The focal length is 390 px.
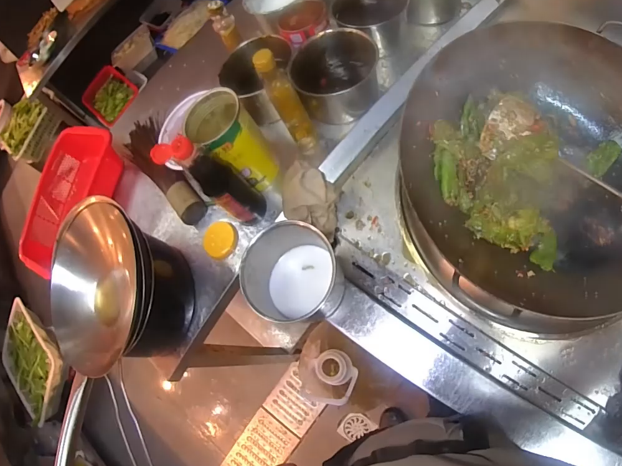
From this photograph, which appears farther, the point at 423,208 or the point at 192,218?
the point at 192,218

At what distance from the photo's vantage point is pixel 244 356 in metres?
1.074

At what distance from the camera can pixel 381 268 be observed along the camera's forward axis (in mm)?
643

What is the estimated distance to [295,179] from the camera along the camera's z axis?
2.092 feet

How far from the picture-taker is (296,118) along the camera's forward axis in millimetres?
653

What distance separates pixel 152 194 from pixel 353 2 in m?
0.588

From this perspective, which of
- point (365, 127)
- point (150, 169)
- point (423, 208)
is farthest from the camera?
point (150, 169)

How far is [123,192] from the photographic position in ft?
2.854

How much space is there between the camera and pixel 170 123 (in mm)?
769

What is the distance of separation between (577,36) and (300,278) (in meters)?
0.635

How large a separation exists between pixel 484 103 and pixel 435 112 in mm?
105

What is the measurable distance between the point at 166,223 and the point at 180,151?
32.0 centimetres

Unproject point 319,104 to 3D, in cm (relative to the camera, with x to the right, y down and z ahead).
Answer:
(0.7, -23.2, 67.8)

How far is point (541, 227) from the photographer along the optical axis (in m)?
0.543

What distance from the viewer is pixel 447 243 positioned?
487 mm

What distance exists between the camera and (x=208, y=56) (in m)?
0.895

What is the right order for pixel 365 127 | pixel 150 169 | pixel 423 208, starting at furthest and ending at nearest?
1. pixel 150 169
2. pixel 365 127
3. pixel 423 208

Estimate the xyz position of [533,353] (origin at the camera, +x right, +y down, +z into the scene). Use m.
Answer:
(0.348, 0.202, 0.524)

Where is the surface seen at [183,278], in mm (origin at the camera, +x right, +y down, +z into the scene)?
(-244, 82, 698)

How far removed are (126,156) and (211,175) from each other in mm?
395

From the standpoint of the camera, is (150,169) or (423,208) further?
(150,169)

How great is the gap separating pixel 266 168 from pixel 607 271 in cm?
60.9
